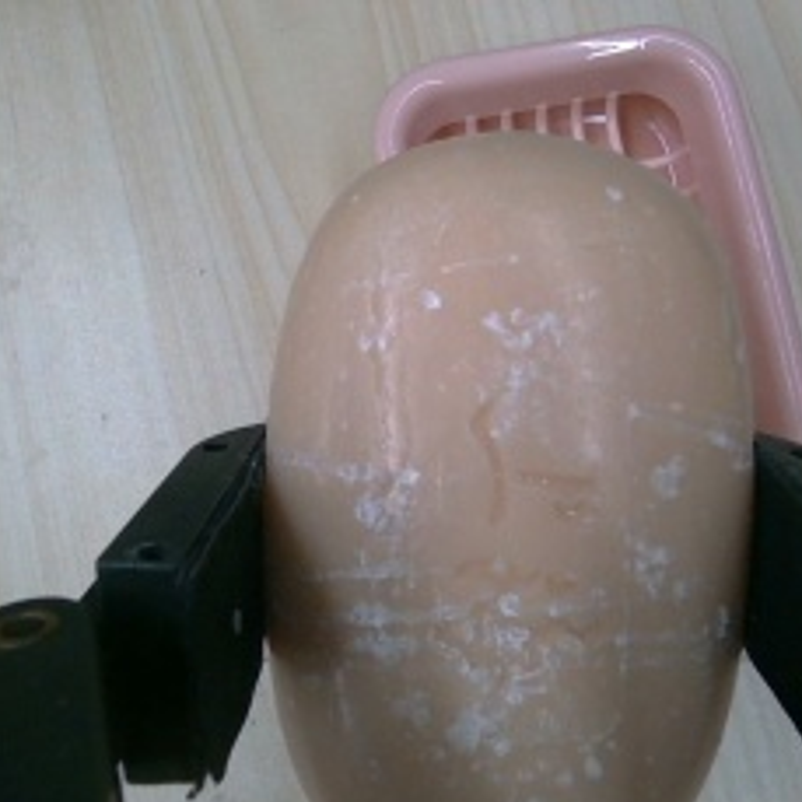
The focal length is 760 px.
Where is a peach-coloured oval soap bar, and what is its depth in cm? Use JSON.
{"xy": [509, 502], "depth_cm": 7.1}
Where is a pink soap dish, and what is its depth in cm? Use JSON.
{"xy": [632, 92], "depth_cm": 17.4}
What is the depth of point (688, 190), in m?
0.176
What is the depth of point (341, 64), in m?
0.206
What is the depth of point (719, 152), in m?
0.168
